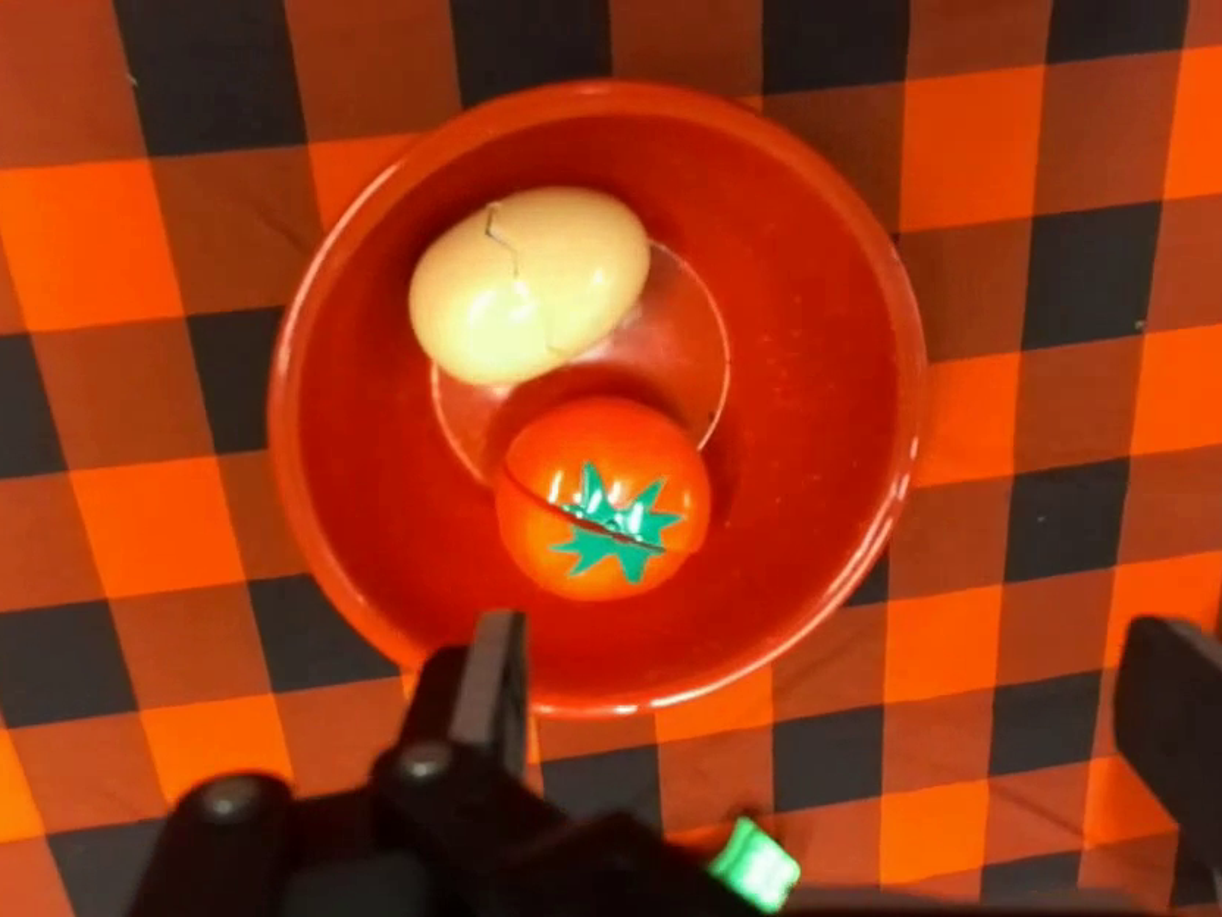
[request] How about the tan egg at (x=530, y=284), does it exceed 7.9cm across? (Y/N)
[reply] N
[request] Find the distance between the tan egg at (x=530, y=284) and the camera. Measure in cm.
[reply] approximately 26.6cm
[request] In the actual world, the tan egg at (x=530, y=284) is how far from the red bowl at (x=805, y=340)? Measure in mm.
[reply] approximately 79mm
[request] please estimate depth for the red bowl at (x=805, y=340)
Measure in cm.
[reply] approximately 29.5cm
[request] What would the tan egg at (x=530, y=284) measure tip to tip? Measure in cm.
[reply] approximately 6.4cm
